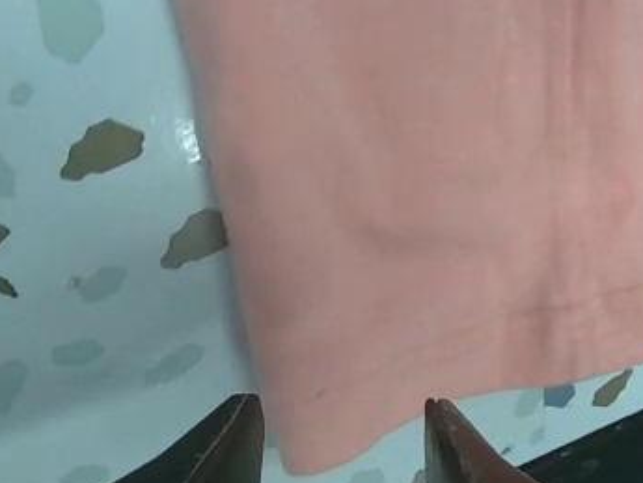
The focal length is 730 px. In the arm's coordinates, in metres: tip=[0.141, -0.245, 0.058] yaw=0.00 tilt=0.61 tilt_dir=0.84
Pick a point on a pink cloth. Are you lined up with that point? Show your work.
Pink cloth: at (511, 73)
Going straight down, the gripper lands at: (264, 312)
Gap right in the image ≈ 0.074 m
Gap up in the image ≈ 0.058 m
Image right, in the arm's axes = (cos(yaw), sin(yaw)) = (cos(0.00), sin(0.00)) = (1.000, 0.000)
Image up, in the arm's axes = (-sin(yaw), cos(yaw)) = (0.000, 1.000)
Move = gap right × image right + gap up × image up = 0.074 × (1.000, 0.000) + 0.058 × (0.000, 1.000) = (0.074, 0.058) m
New position = tip + move = (0.141, -0.245) + (0.074, 0.058) = (0.215, -0.187) m
Distance to move = √(0.074² + 0.058²) = 0.094 m
Lined up (within 0.02 m)? 0.094 ≥ 0.02, so no
